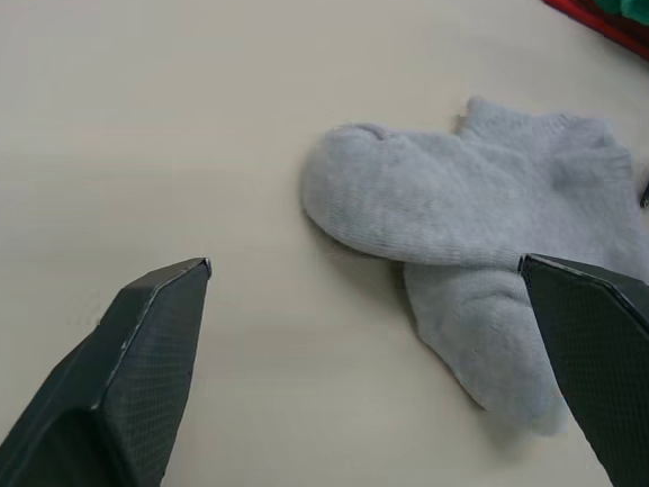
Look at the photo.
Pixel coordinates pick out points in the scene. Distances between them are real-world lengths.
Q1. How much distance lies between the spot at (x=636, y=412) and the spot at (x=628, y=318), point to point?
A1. About 1.4 centimeters.

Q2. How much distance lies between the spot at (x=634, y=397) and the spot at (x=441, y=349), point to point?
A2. About 8.7 centimeters.

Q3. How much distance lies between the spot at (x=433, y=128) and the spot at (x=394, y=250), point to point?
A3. About 9.1 centimeters.

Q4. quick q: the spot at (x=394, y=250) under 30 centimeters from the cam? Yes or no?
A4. Yes.

